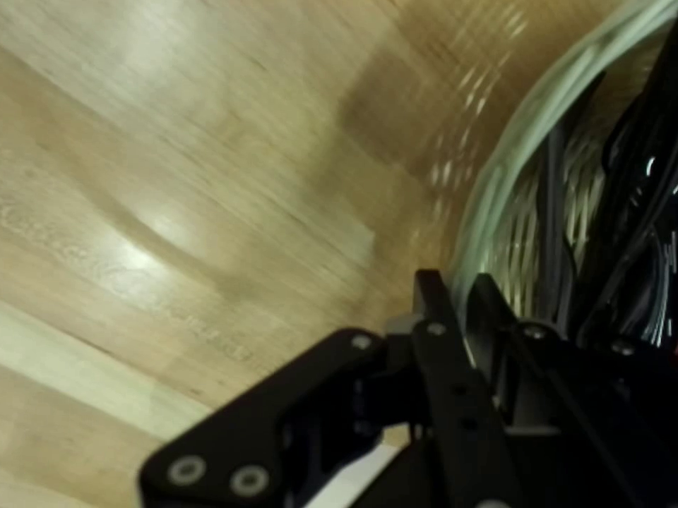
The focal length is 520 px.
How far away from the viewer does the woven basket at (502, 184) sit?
~15.4 centimeters
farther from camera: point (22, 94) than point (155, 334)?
no
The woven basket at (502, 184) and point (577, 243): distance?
~5.0 centimeters
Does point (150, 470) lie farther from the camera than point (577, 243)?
no
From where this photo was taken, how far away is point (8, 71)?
~15.6 centimeters
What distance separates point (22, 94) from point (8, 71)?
~0.7 centimeters
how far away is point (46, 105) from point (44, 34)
~2.0 centimeters
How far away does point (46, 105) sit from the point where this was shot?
~16.1 centimeters
